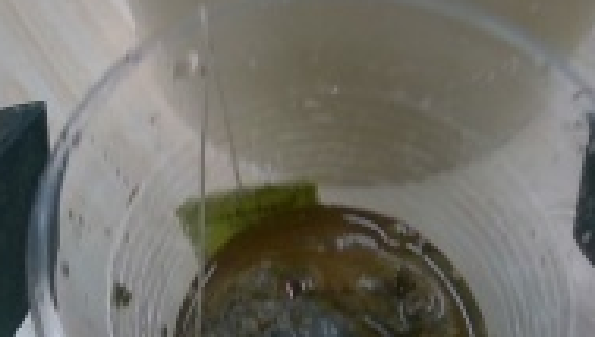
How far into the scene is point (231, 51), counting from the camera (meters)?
~0.10 meters

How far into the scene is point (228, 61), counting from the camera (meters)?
~0.10 meters

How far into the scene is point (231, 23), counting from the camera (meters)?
~0.10 meters

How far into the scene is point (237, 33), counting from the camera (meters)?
~0.10 meters

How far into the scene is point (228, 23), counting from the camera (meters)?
~0.10 meters

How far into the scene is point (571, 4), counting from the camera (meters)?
~0.14 meters

